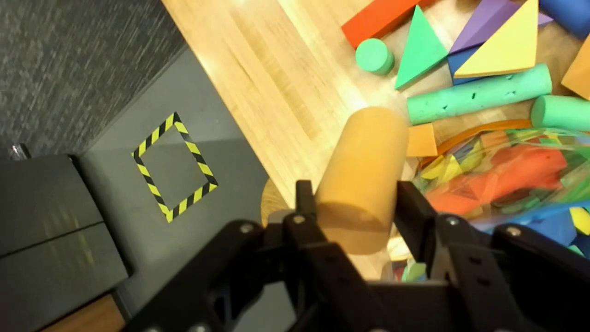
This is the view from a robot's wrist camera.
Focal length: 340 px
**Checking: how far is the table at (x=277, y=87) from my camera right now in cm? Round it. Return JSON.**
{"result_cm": 55}

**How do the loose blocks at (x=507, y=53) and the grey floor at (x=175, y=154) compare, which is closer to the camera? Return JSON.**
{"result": "loose blocks"}

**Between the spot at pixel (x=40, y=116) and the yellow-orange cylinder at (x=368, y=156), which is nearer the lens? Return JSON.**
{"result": "yellow-orange cylinder at (x=368, y=156)"}

